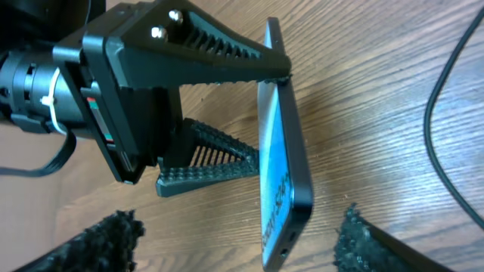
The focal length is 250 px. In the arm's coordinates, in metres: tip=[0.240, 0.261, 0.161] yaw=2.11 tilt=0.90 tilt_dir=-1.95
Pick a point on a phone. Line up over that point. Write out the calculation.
Phone: pixel (286, 183)
Where the gripper would land: (353, 208)
Gap right in the picture ~ 0.020 m (measured parallel to the ground, though from here the point appears left of the landing spot)
Gap up in the picture ~ 0.015 m
Picture right, in the arm's axes = (cos(yaw), sin(yaw)) = (cos(2.11), sin(2.11)) = (-0.513, 0.858)
Picture up, in the arm's axes = (-sin(yaw), cos(yaw)) = (-0.858, -0.513)
Move = gap right * picture right + gap up * picture up = 0.020 * (-0.513, 0.858) + 0.015 * (-0.858, -0.513) = (-0.023, 0.009) m
New position = tip + move = (0.240, 0.261) + (-0.023, 0.009) = (0.217, 0.270) m
Length of the move = sqrt((-0.023)**2 + 0.009**2) = 0.025 m
Lined up already (within 0.02 m)? 0.025 >= 0.02, so no
